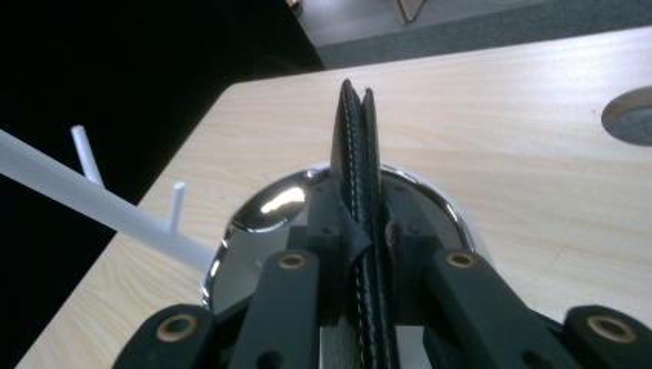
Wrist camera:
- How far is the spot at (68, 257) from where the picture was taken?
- ~65.8 cm
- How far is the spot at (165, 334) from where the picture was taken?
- ~5.4 cm
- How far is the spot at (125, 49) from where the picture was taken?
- ~82.7 cm
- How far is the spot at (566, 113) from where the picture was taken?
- ~24.0 cm
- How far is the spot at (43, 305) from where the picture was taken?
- ~62.4 cm
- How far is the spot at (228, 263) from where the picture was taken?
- ~15.4 cm
